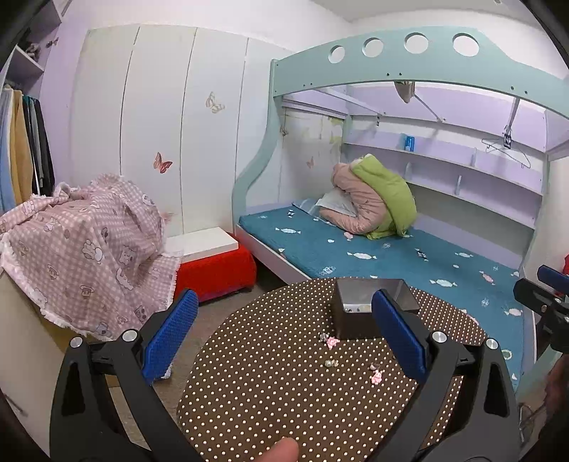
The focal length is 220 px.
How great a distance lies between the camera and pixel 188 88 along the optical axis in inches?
41.96

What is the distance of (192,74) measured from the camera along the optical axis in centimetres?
103.6

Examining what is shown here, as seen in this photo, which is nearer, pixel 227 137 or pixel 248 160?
pixel 227 137

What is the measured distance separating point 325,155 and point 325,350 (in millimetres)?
1900

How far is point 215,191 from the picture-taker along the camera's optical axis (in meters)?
1.454

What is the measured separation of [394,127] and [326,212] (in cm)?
100.7

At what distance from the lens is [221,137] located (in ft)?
4.379

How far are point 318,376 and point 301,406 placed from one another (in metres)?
0.058

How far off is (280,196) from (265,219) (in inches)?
12.04

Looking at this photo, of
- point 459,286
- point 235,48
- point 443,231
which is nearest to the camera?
point 459,286

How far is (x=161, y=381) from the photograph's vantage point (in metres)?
0.729

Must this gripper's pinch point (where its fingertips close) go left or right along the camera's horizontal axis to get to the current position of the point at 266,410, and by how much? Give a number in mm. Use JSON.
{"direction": "left", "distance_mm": 24}

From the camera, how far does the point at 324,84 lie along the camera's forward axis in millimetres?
1017

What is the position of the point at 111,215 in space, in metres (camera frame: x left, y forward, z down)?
(0.616, 0.594, -0.046)

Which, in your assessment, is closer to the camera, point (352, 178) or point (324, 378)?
point (324, 378)

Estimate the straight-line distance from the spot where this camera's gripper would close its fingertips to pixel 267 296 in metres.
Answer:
0.316

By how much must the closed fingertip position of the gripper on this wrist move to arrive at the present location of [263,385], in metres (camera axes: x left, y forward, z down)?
(0.029, 0.111, 0.181)

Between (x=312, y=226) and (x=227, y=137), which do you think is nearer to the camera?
(x=227, y=137)

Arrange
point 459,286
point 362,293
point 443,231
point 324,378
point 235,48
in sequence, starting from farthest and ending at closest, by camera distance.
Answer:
point 443,231
point 235,48
point 459,286
point 362,293
point 324,378

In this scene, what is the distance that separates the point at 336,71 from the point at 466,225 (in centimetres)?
142.6

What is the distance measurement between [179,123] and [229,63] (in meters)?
0.550

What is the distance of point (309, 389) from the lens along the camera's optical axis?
23.8 cm

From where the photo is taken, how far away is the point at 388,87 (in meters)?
1.493

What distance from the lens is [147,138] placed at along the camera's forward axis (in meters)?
1.042

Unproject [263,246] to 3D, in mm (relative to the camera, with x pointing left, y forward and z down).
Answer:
(131, 1326, 108)

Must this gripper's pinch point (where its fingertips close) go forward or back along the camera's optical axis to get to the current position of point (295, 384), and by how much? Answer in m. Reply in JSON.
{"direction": "forward", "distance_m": 0.116}

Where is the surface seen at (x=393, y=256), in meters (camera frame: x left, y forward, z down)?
(-0.649, 1.190, 0.164)
